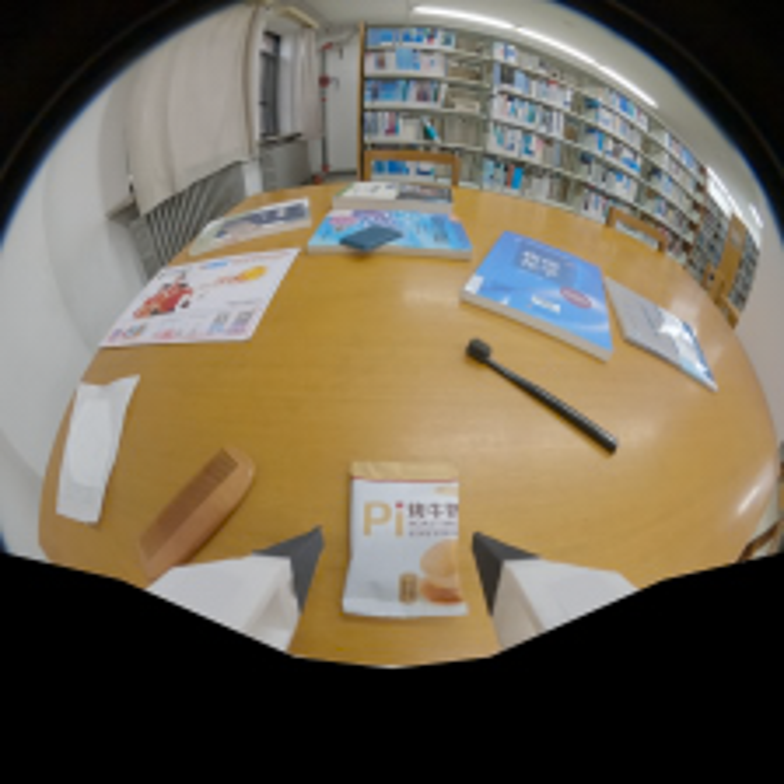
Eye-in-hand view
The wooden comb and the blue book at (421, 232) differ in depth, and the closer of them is the wooden comb.
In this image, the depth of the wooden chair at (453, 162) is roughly 0.91 m.
